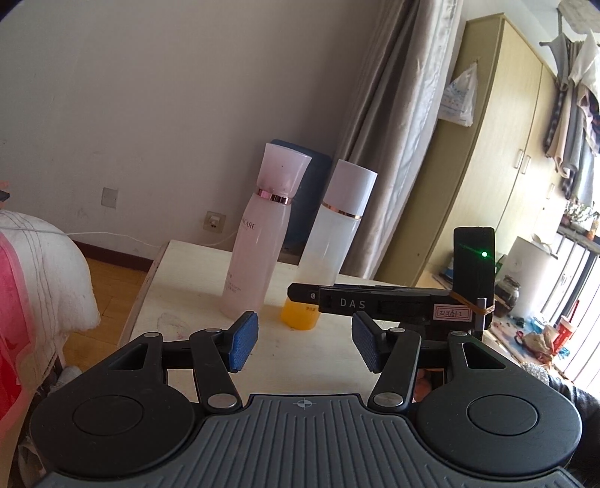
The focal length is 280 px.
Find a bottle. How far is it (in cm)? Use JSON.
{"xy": [263, 226], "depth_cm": 24.5}
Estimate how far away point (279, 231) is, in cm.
25.1
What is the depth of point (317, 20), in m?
0.89
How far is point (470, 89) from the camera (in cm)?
80.7
